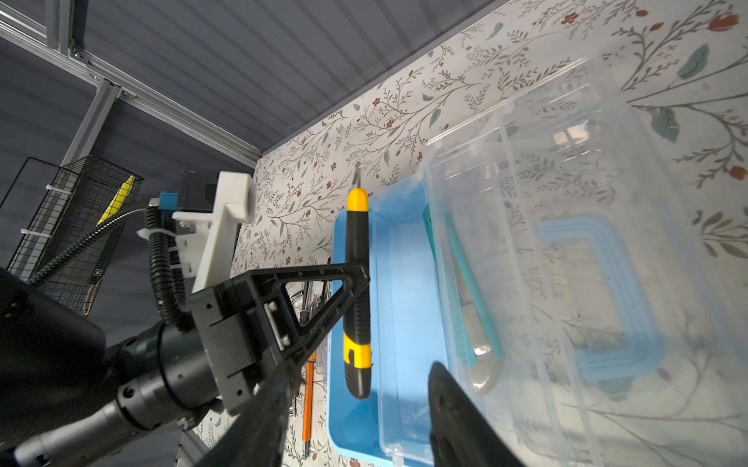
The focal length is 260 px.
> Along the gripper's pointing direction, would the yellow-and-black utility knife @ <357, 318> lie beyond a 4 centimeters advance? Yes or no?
Yes.
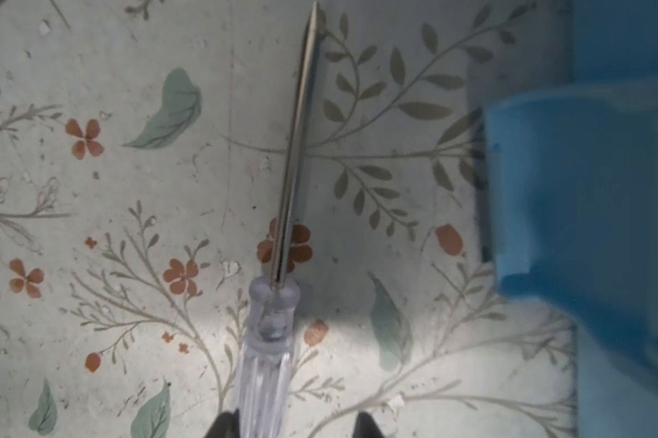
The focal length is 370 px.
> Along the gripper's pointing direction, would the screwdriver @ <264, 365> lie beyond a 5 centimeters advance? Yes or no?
No.
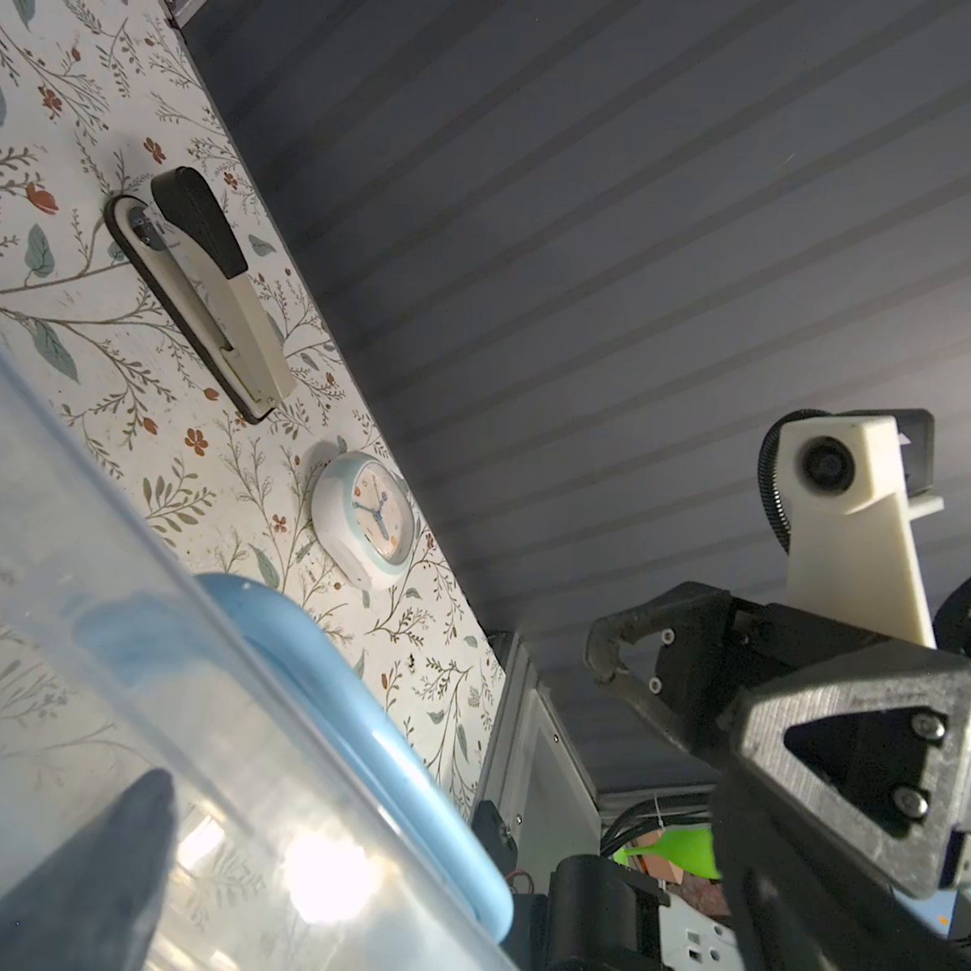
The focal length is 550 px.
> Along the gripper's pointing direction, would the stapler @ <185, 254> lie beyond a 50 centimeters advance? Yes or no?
No.
